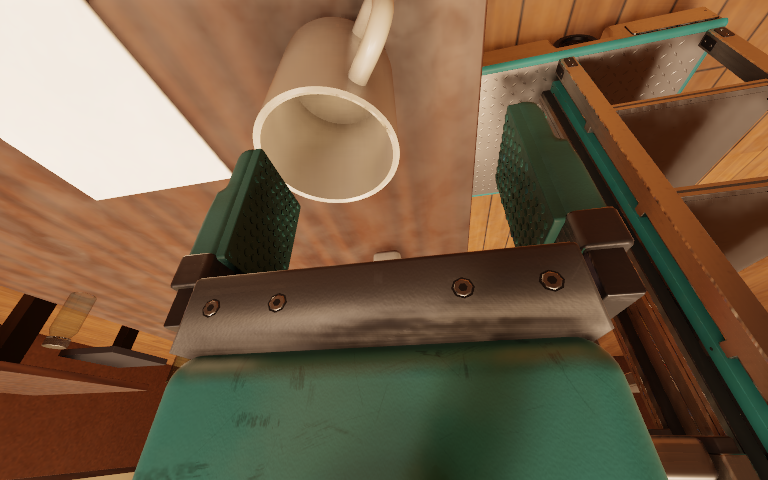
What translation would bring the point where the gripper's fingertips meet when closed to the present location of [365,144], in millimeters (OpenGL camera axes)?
(-16, 45, -111)

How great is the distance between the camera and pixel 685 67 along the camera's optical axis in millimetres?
830

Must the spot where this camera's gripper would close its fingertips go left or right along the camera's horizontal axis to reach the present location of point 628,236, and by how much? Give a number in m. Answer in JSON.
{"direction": "right", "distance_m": 0.056}

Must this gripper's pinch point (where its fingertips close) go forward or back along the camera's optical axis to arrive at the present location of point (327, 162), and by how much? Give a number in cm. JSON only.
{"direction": "forward", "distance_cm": 10.6}

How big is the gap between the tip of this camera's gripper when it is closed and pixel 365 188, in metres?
0.087

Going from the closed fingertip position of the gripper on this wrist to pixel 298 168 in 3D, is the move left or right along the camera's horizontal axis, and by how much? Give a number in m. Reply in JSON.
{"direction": "left", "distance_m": 0.063}

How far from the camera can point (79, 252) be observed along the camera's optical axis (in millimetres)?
449

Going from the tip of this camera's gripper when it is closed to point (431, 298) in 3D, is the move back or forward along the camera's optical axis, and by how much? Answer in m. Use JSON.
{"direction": "back", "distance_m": 0.064}

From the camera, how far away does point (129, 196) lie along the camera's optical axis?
0.345 meters

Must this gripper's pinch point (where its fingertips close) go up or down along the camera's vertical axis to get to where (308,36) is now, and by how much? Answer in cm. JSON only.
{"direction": "up", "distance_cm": 9.3}

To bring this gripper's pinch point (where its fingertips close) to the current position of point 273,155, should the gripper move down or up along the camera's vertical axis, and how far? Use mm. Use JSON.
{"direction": "up", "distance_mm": 23}

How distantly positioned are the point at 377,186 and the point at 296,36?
11.1 centimetres

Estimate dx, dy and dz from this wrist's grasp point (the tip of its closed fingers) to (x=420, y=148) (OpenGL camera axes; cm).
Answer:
(3.6, 5.8, -16.5)

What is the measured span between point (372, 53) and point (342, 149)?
106 millimetres

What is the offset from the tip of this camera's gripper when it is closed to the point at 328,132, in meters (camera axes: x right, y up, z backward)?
(-0.048, 0.059, -0.124)

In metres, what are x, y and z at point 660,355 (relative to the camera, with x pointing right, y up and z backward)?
(0.524, -0.219, -0.554)

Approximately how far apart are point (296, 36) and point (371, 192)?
0.112 metres

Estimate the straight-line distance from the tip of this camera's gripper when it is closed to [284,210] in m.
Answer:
0.049

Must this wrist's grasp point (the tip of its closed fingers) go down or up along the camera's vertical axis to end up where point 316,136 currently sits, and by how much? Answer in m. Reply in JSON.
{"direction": "up", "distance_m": 0.053}

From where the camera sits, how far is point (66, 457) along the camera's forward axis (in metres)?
3.458
